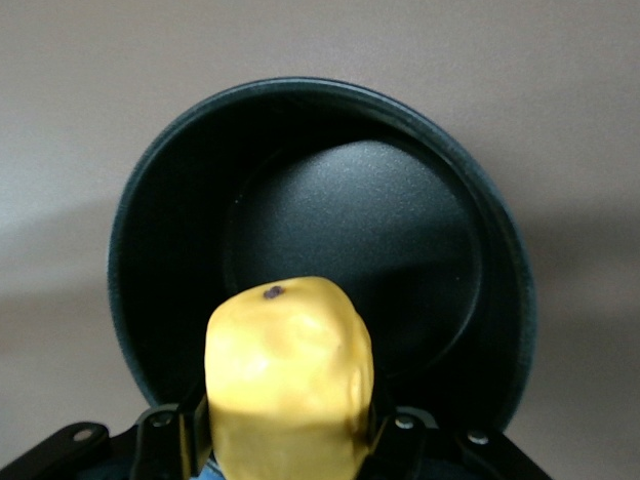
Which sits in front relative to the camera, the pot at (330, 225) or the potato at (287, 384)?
potato
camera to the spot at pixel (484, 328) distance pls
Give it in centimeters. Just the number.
19.2
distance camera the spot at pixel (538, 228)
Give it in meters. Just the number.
0.198
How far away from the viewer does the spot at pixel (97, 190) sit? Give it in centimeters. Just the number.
28.2
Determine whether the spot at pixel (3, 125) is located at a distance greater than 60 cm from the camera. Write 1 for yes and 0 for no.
0
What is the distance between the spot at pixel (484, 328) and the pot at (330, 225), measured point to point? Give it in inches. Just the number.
3.8
